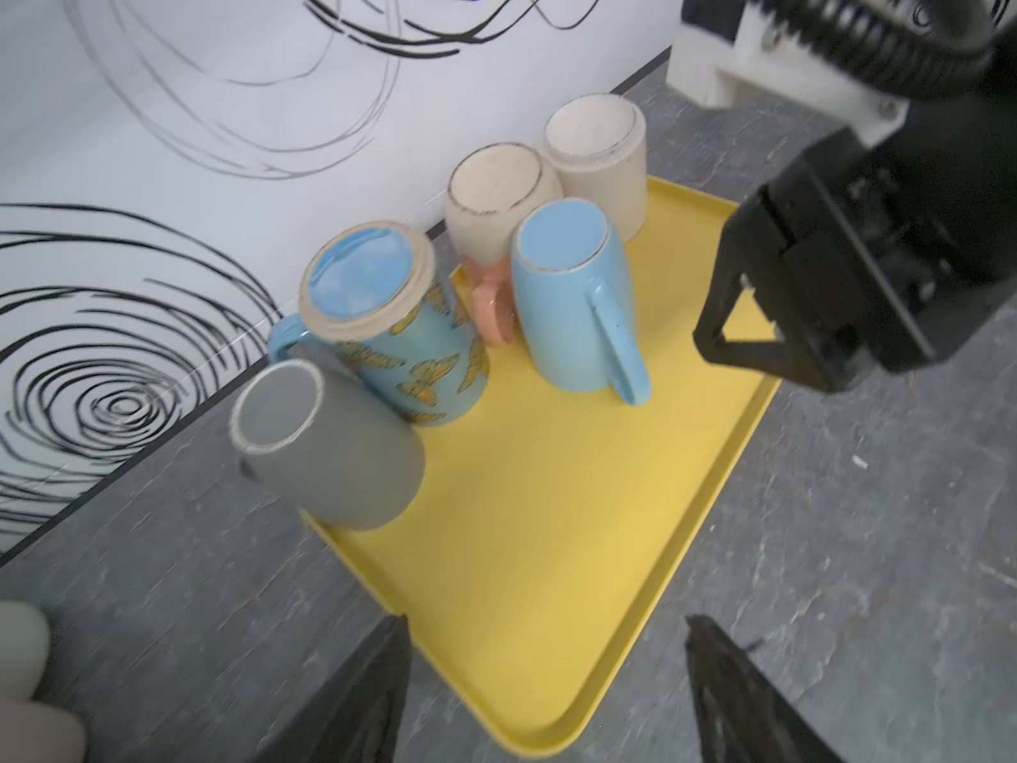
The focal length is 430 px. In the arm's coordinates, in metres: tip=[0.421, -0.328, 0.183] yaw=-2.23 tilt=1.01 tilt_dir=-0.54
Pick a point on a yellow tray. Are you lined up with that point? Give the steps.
Yellow tray: at (524, 563)
Going straight down, the gripper lands at: (598, 653)
Error right in the picture ~ -0.043 m
Error up in the picture ~ 0.046 m
Picture right, in the arm's axes = (cos(yaw), sin(yaw)) = (cos(-2.23), sin(-2.23)) = (-0.612, -0.790)
Picture up, in the arm's axes = (-sin(yaw), cos(yaw)) = (0.790, -0.612)
Move = error right * picture right + error up * picture up = -0.043 * (-0.612, -0.790) + 0.046 * (0.790, -0.612) = (0.063, 0.006) m
New position = tip + move = (0.421, -0.328) + (0.063, 0.006) = (0.484, -0.322) m
Distance to move = sqrt(0.063**2 + 0.006**2) = 0.063 m
Lined up (within 0.02 m)? 0.063 >= 0.02, so no
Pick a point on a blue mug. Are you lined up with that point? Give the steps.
Blue mug: at (567, 254)
Going straight down, the gripper lands at: (598, 653)
Error right in the picture ~ 0.002 m
Error up in the picture ~ 0.179 m
Picture right, in the arm's axes = (cos(yaw), sin(yaw)) = (cos(-2.23), sin(-2.23)) = (-0.612, -0.790)
Picture up, in the arm's axes = (-sin(yaw), cos(yaw)) = (0.790, -0.612)
Move = error right * picture right + error up * picture up = 0.002 * (-0.612, -0.790) + 0.179 * (0.790, -0.612) = (0.140, -0.111) m
New position = tip + move = (0.421, -0.328) + (0.140, -0.111) = (0.561, -0.439) m
Distance to move = sqrt(0.140**2 + (-0.111)**2) = 0.179 m
Lined up (within 0.02 m)? 0.179 >= 0.02, so no
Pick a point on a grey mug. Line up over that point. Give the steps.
Grey mug: at (329, 448)
Going straight down, the gripper lands at: (598, 653)
Error right in the picture ~ -0.133 m
Error up in the picture ~ 0.088 m
Picture right, in the arm's axes = (cos(yaw), sin(yaw)) = (cos(-2.23), sin(-2.23)) = (-0.612, -0.790)
Picture up, in the arm's axes = (-sin(yaw), cos(yaw)) = (0.790, -0.612)
Move = error right * picture right + error up * picture up = -0.133 * (-0.612, -0.790) + 0.088 * (0.790, -0.612) = (0.151, 0.051) m
New position = tip + move = (0.421, -0.328) + (0.151, 0.051) = (0.572, -0.277) m
Distance to move = sqrt(0.151**2 + 0.051**2) = 0.159 m
Lined up to begin with (within 0.02 m)? 0.159 >= 0.02, so no
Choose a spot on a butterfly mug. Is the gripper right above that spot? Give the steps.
Butterfly mug: at (380, 307)
Going straight down, the gripper lands at: (598, 653)
Error right in the picture ~ -0.099 m
Error up in the picture ~ 0.149 m
Picture right, in the arm's axes = (cos(yaw), sin(yaw)) = (cos(-2.23), sin(-2.23)) = (-0.612, -0.790)
Picture up, in the arm's axes = (-sin(yaw), cos(yaw)) = (0.790, -0.612)
Move = error right * picture right + error up * picture up = -0.099 * (-0.612, -0.790) + 0.149 * (0.790, -0.612) = (0.178, -0.013) m
New position = tip + move = (0.421, -0.328) + (0.178, -0.013) = (0.599, -0.341) m
Distance to move = sqrt(0.178**2 + (-0.013)**2) = 0.178 m
Lined up (within 0.02 m)? 0.178 >= 0.02, so no
